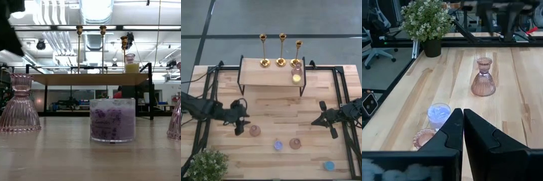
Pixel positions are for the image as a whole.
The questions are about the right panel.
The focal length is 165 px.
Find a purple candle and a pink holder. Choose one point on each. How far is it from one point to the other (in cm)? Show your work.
Purple candle: at (439, 113), depth ≈ 36.0 cm
Pink holder: at (483, 78), depth ≈ 43.5 cm
Gap in the image plane ≈ 14.1 cm
Depth gap = 43.5 - 36.0 = 7.5 cm
Total distance = sqrt(gap in the image plane^2 + depth gap^2) = sqrt(14.1^2 + 7.5^2) = 16.0 cm
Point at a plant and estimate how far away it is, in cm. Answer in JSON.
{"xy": [424, 22], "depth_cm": 53.5}
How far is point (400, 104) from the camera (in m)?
0.445
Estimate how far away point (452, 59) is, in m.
0.633
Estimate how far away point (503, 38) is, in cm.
68.2
